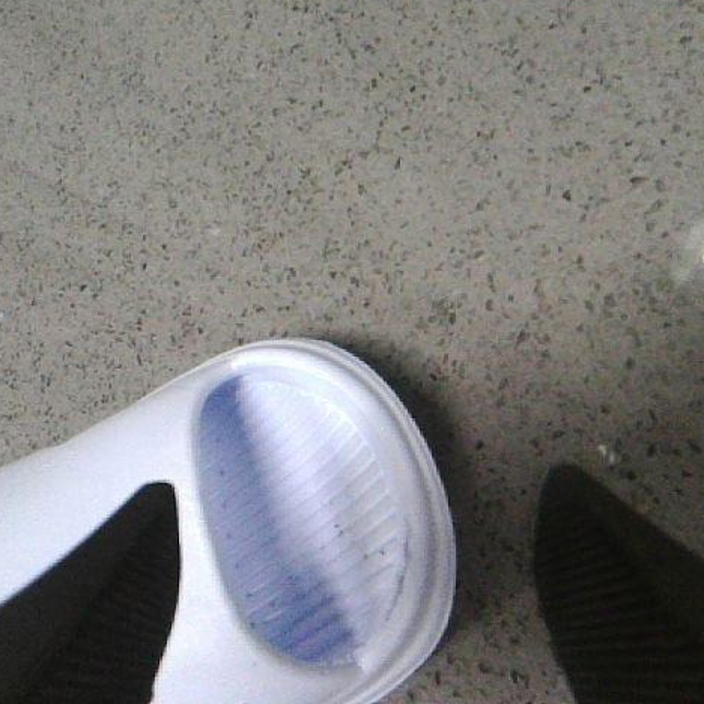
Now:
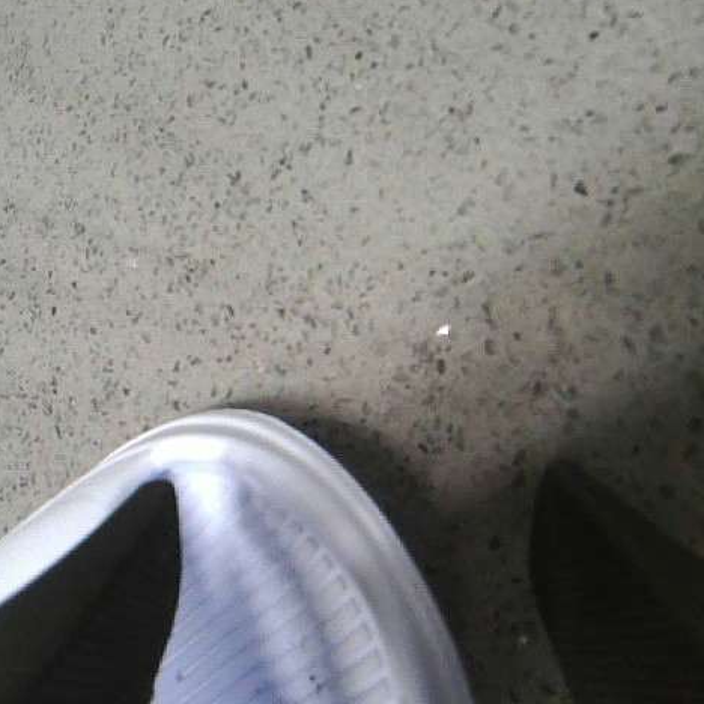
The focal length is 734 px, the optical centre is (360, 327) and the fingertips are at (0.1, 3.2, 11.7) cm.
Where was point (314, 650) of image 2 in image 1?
[341, 506]
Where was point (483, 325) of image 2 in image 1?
[487, 289]
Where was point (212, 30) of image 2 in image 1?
[299, 60]
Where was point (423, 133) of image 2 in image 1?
[456, 148]
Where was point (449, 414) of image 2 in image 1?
[454, 353]
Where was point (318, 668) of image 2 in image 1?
[342, 519]
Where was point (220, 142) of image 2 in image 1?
[296, 144]
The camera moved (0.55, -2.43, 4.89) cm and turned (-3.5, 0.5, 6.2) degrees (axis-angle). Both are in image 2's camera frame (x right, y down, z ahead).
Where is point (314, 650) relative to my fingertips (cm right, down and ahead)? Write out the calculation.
Match in image 1: (341, 506)
Lens distortion: small
With the camera's turn undone = (341, 506) rotated by (3.5, -0.5, -6.2) degrees = (352, 461)
Parallax in y = 461 − 650 = -189 px
Pixels from centre = 461 − 327 = 134 px
Depth = (focal length × move down − pixels from centre × move ahead) / parallax = (734 × (-2.43) − 134 × 4.89) / (-189) = (-1783.62 − 655.26) / (-189) = -2438.88 / (-189) = 12.9 cm
Right of the camera = (x − centre x) × depth / focal length = (314 − 360) × 12.9 / 734 = -0.8 cm
Down from the camera = (y − centre y) × depth / focal length = (650 − 327) × 12.9 / 734 = 5.7 cm
From the fingertips = (right, down, depth) − fingertips = (-0.8, 5.7, 12.9) − (0.1, 3.2, 11.7) = (-0.9, 2.5, 1.2) cm
If I closed now, would that point be between the fingertips? no
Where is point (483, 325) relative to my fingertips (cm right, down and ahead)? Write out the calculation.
Match in image 1: (487, 289)
Lens distortion: small
With the camera's turn undone = (487, 289) rotated by (3.5, -0.5, -6.2) degrees = (474, 231)
Parallax in y = 231 − 325 = -94 px
Pixels from centre = 231 − 327 = -96 px
Depth = (focal length × move down − pixels from centre × move ahead) / parallax = (734 × (-2.43) − (-96) × 4.89) / (-94) = (-1783.62 − (-469.44)) / (-94) = -1314.18 / (-94) = 14.0 cm
Right of the camera = (x − centre x) × depth / focal length = (483 − 360) × 14.0 / 734 = 2.3 cm
Down from the camera = (y − centre y) × depth / focal length = (325 − 327) × 14.0 / 734 = 0.0 cm
From the fingertips = (right, down, depth) − fingertips = (2.3, 0.0, 14.0) − (0.1, 3.2, 11.7) = (2.2, -3.2, 2.3) cm
If I closed now, would that point be between the fingertips? no
